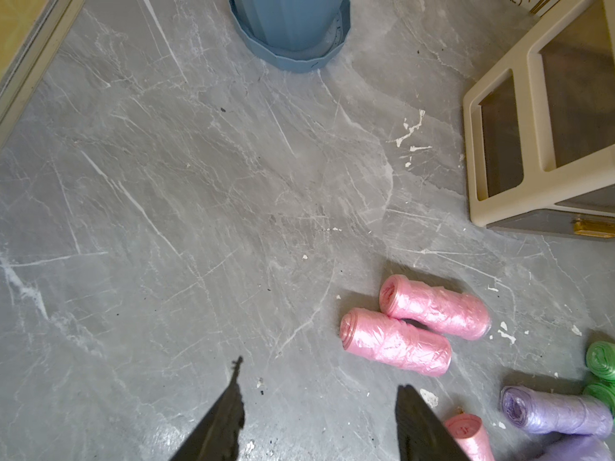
**If a pointer moved straight across the picture from left to right, would it pass the pink roll at (378, 337) before the lilac roll at (540, 412)?**
yes

**Sweeping your gaze from the left side of the picture, which of the lilac roll at (540, 412) or the pink roll at (378, 337) would you notice earlier?**
the pink roll

